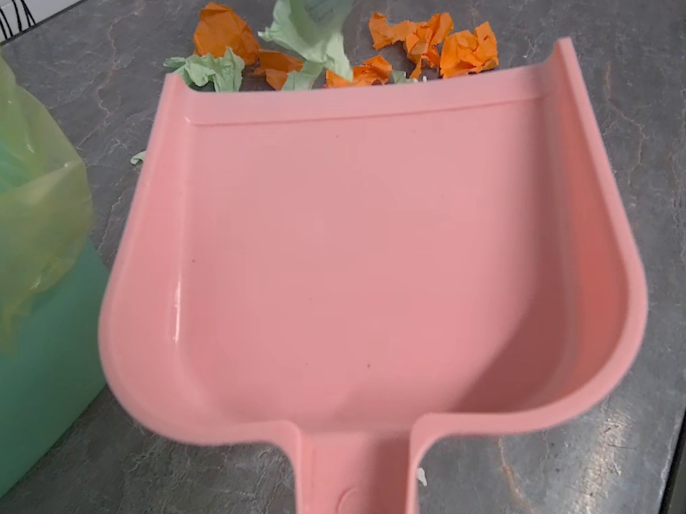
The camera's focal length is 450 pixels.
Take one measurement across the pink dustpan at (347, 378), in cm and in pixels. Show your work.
Real size ≈ 11.3 cm
Endpoints: (119, 400), (636, 352)
Size in pixels = √((636 − 119)² + (400 − 352)²) = 519 px
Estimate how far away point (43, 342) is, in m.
0.23
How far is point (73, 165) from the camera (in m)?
0.17
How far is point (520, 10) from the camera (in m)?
0.57
